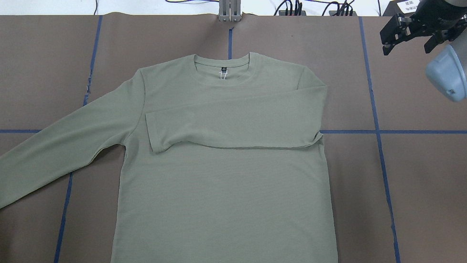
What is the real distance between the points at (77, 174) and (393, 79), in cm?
90.8
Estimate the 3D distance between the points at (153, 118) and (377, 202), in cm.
61.9
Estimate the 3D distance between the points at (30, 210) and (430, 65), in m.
0.895
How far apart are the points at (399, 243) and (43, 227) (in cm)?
84.9
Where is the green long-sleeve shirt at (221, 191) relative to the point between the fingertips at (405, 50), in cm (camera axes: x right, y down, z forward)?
-40.2, 31.1, 11.6
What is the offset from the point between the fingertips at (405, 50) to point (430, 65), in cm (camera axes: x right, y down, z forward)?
-6.9, 10.1, -21.3
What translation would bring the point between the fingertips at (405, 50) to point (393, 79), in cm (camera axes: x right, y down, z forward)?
9.0, -0.7, 24.8
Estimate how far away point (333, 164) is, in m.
0.865
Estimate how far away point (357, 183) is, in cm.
85.3
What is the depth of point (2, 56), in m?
0.975
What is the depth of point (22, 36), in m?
0.996
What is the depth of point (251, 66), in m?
0.970
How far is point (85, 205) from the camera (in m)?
0.823
